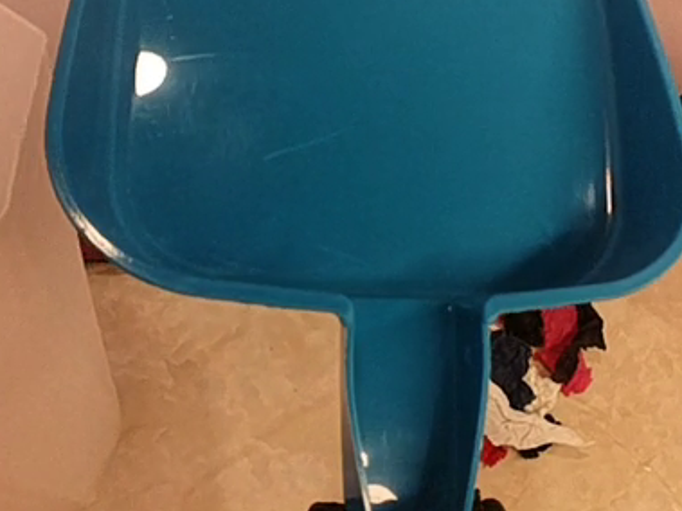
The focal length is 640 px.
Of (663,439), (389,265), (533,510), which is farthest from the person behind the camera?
(663,439)

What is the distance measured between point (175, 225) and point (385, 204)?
3.8 cm

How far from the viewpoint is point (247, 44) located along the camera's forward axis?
0.386ft

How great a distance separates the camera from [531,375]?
468mm

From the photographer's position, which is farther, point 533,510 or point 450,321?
point 533,510

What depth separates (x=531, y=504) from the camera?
41.5cm

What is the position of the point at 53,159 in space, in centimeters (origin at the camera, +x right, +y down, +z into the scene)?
(-4.2, -1.3, 8.6)

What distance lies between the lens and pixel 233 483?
0.41 meters

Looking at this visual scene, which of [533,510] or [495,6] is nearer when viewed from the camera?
[495,6]

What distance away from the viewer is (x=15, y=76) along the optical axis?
24.9 centimetres

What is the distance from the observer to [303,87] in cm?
11.8

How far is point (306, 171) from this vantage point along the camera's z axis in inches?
4.49

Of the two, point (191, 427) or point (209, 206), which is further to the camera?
point (191, 427)

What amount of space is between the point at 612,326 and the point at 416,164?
452 millimetres

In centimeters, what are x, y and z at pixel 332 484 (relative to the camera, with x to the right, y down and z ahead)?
(-0.8, 15.6, 41.5)

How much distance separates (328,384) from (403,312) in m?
0.38

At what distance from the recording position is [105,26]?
105 mm

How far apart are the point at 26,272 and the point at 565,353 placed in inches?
15.59

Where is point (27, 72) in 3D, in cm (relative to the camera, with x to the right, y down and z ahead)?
(-13.3, -7.4, 23.9)

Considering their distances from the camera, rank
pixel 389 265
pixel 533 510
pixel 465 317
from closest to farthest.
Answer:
pixel 465 317
pixel 389 265
pixel 533 510

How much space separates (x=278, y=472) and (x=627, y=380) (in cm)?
28.5

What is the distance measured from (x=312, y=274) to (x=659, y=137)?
0.240 ft

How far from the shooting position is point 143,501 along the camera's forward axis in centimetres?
39.4
